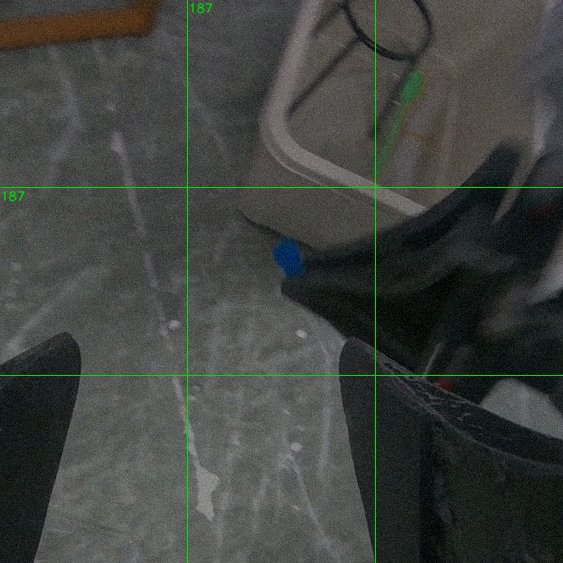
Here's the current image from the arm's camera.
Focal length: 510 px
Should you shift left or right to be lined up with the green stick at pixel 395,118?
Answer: right
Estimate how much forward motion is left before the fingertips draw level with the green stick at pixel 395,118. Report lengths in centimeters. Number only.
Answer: 34.8
